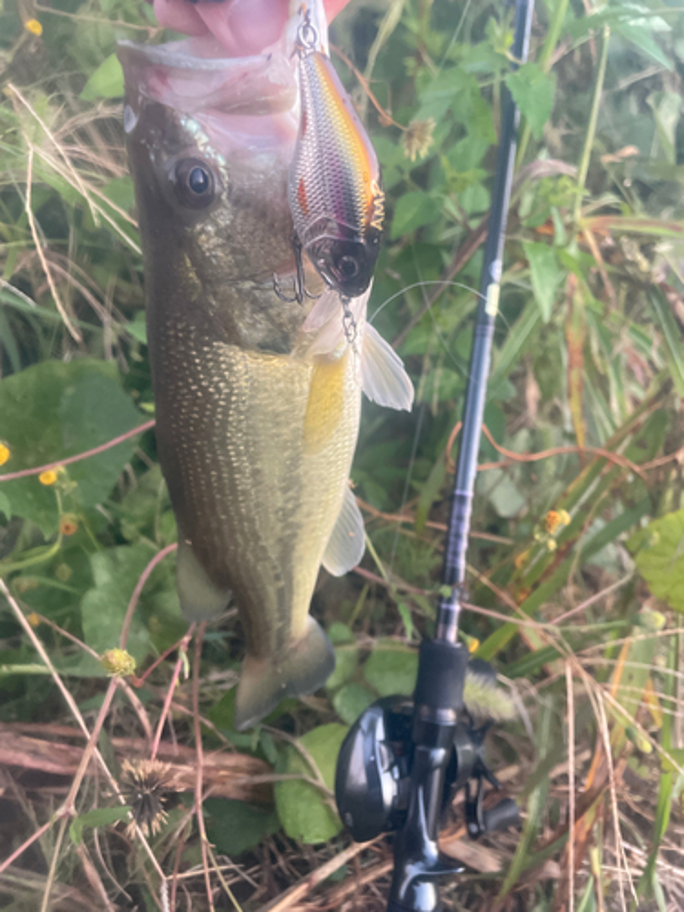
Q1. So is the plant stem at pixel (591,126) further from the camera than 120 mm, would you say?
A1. Yep.

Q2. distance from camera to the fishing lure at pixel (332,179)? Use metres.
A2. About 0.154 m.

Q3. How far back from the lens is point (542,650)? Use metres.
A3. About 0.321 m.

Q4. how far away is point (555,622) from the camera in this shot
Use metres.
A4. About 0.331 m.

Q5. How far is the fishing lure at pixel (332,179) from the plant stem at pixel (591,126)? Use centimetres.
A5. About 18.0 cm.

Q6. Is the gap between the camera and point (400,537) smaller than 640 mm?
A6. Yep.

